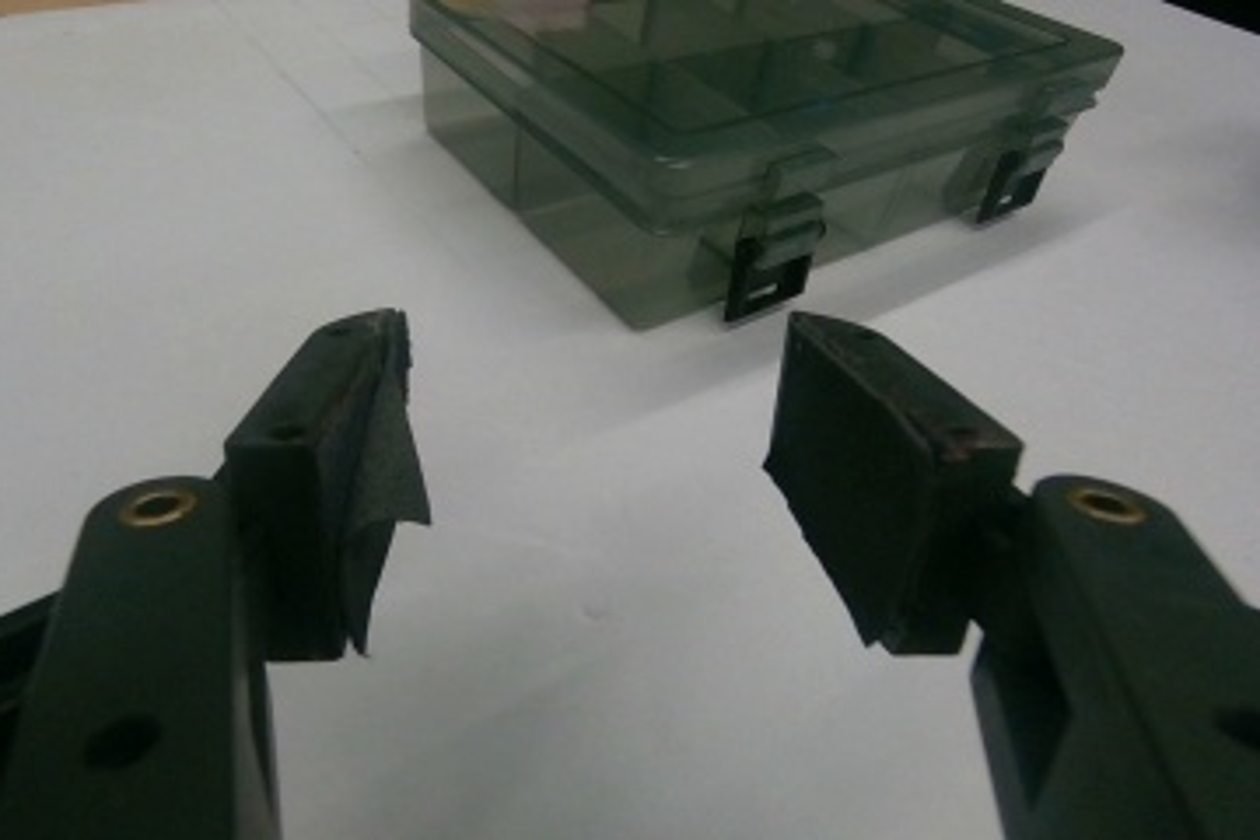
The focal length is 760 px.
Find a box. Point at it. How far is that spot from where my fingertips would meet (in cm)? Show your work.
Where the fingertips would meet: pixel (587, 388), depth ≈ 10.8 cm
Box: pixel (715, 141), depth ≈ 17.8 cm
Ahead = object depth - fingertip depth = 17.8 - 10.8 = 7.0 cm
Right of the fingertips ≈ 3.3 cm
Down from the fingertips ≈ -6.1 cm
Straight-line distance = √(ahead² + right² + down²) = √(7.0² + 3.3² + (-6.1)²) = 9.9 cm
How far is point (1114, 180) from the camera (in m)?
0.301
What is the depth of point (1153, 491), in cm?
18.4
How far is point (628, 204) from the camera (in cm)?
18.1
